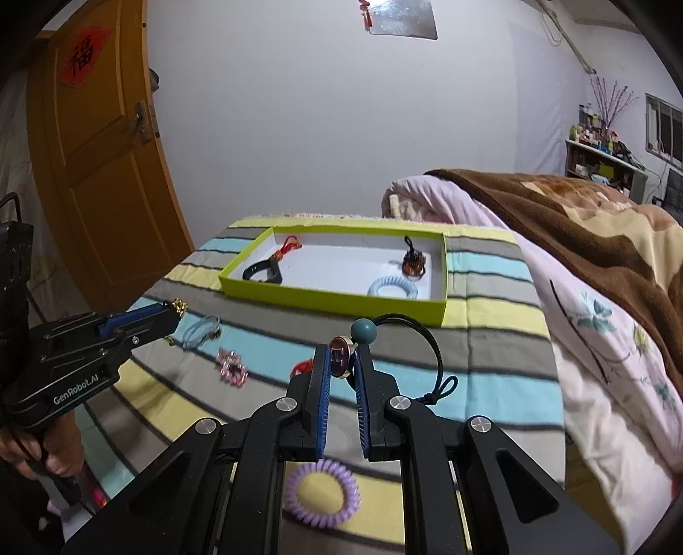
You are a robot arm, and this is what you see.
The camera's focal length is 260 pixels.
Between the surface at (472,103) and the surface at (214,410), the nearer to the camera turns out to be the surface at (214,410).
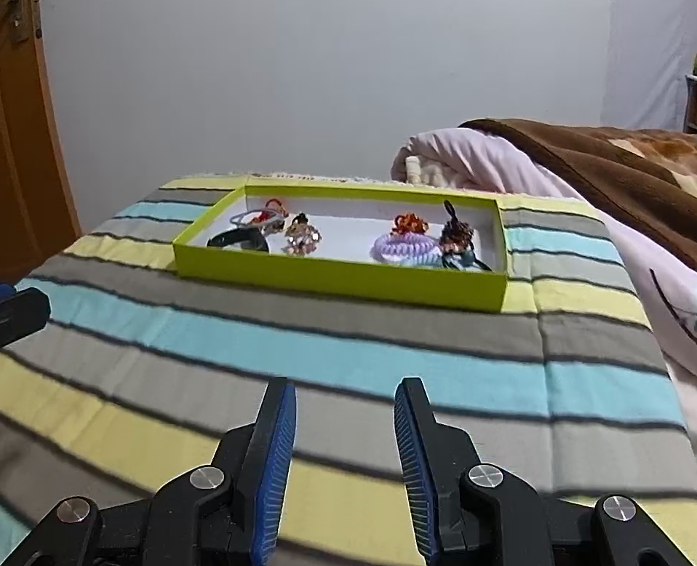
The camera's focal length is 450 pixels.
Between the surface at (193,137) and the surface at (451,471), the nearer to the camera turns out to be the surface at (451,471).
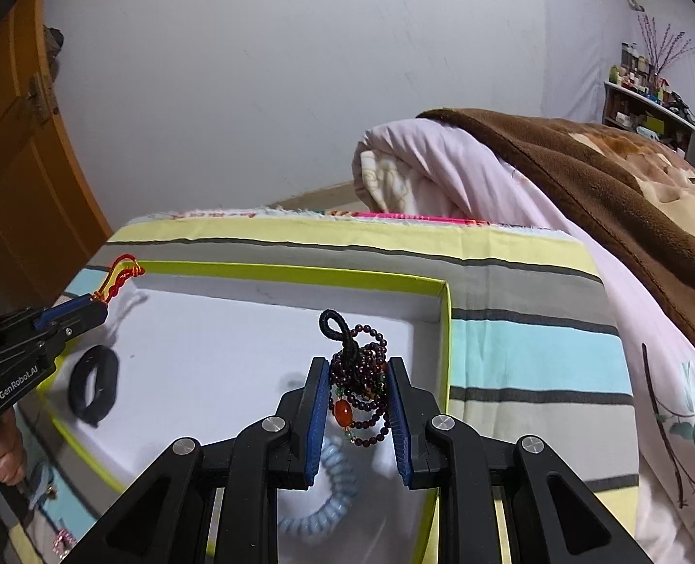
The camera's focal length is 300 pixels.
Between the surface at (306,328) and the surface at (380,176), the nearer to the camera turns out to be the surface at (306,328).
